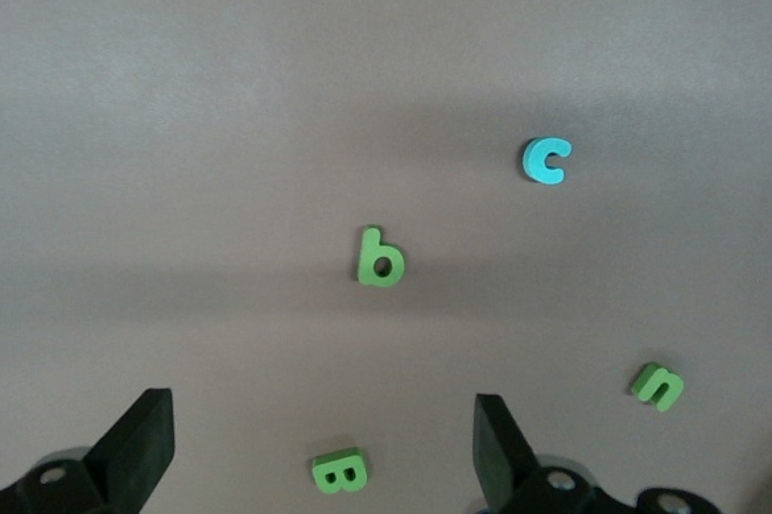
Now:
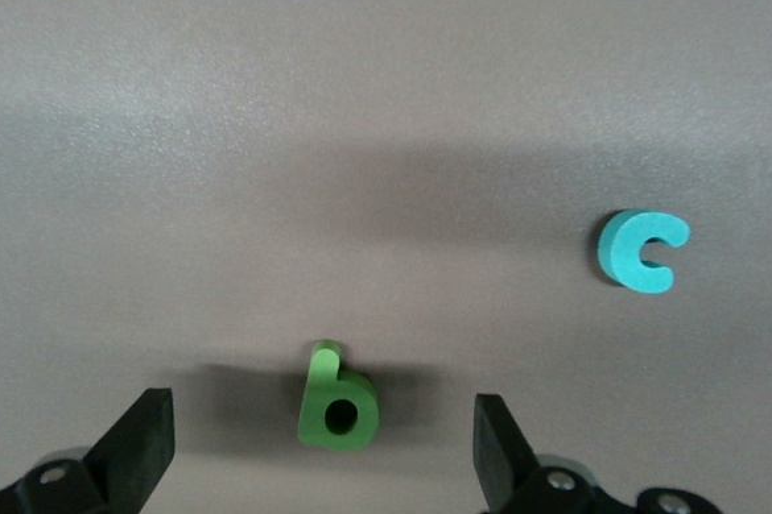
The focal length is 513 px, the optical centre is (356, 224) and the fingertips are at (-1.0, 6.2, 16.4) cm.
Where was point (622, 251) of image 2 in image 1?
[535, 161]
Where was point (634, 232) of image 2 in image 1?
[541, 150]
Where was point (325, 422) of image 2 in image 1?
[374, 270]
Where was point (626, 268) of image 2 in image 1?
[538, 171]
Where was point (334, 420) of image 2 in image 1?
[379, 268]
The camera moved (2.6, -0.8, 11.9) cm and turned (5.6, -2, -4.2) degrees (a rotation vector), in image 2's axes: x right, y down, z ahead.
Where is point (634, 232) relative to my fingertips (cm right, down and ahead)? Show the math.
Same point in image 1: (541, 150)
Lens distortion: small
Without the rotation = (541, 150) rotated by (-5.6, 2, 4.2) degrees = (563, 214)
Shift in x = 563 - 634 = -71 px
Pixels from centre = 563 - 356 = 207 px
Depth = (focal length · move right - pixels from centre · move ahead) / shift = (513 · 2.6 - 207 · 11.9) / (-71) = (1333.8 - 2463.3) / (-71) = -1129.5 / (-71) = 15.9 cm
Right of the camera = (x - centre x) · depth / focal length = (634 - 356) · 15.9 / 513 = 8.6 cm
Down from the camera = (y - centre y) · depth / focal length = (232 - 224) · 15.9 / 513 = 0.2 cm
Offset = (right, down, depth) - fingertips = (8.6, 0.2, 15.9) - (-1.0, 6.2, 16.4) = (9.6, -6.0, -0.5) cm
Between the fingers? no
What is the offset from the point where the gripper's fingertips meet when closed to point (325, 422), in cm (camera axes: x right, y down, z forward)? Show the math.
Same point in image 1: (374, 270)
Lens distortion: small
Without the rotation = (374, 270) rotated by (-5.6, 2, 4.2) degrees = (387, 323)
Shift in y = 323 - 422 = -99 px
Pixels from centre = 323 - 224 = 99 px
Depth = (focal length · move down - pixels from centre · move ahead) / shift = (513 · (-0.8) - 99 · 11.9) / (-99) = (-410.4 - 1178.1) / (-99) = -1588.5 / (-99) = 16.0 cm
Right of the camera = (x - centre x) · depth / focal length = (325 - 356) · 16.0 / 513 = -1.0 cm
Down from the camera = (y - centre y) · depth / focal length = (422 - 224) · 16.0 / 513 = 6.2 cm
Offset = (right, down, depth) - fingertips = (-1.0, 6.2, 16.0) - (-1.0, 6.2, 16.4) = (0.0, 0.0, -0.4) cm
Between the fingers? yes
